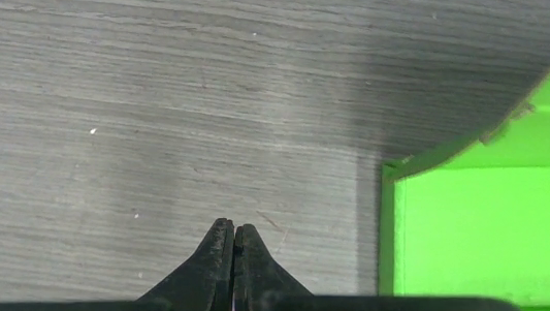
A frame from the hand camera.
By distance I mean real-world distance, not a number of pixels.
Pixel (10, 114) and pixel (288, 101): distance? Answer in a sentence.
I get 13.2 cm.

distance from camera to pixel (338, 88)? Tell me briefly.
21.6 cm, roughly.

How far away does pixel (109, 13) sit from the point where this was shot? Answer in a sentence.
It's roughly 20.2 cm from the lens.

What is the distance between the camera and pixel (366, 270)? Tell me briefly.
Roughly 22.6 cm.

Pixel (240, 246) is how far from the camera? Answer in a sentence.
I'd estimate 11.4 cm.

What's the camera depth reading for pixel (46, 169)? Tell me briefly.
Around 20.6 cm.

